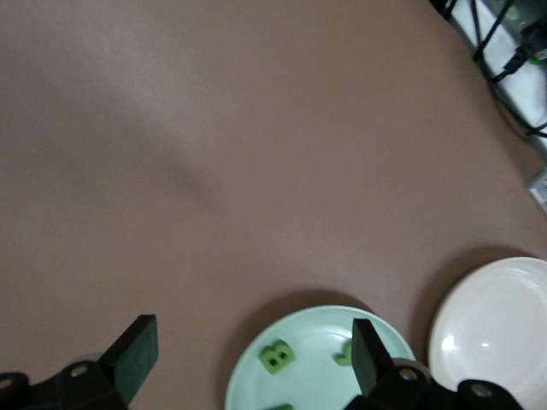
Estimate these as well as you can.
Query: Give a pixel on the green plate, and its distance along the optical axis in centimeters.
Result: <316, 337>, 34.0 centimeters
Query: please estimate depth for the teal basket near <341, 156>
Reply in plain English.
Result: I can't spot any teal basket.
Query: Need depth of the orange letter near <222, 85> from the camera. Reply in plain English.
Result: I'd need a view that shows the orange letter, and this one doesn't.
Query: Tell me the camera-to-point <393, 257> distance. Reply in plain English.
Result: The depth of point <393, 257> is 35.4 centimeters.
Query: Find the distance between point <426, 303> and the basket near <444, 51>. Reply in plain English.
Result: No basket in view, so I can't say.
